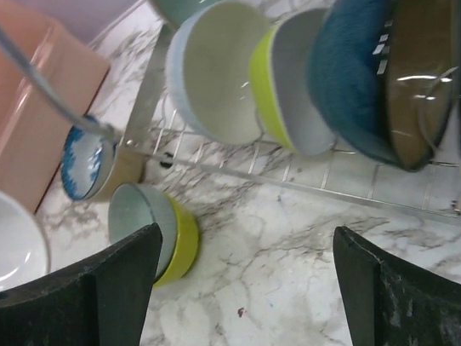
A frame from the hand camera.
jaw tip to the cream bowl seen at [213, 46] distance:
18.6 cm.
the blue-and-white patterned bowl seen at [88, 154] horizontal side vs hand:
Left.
the blue-and-white patterned bowl seen at [88, 154] ahead of fingertips along the tool axis:
28.2 cm.
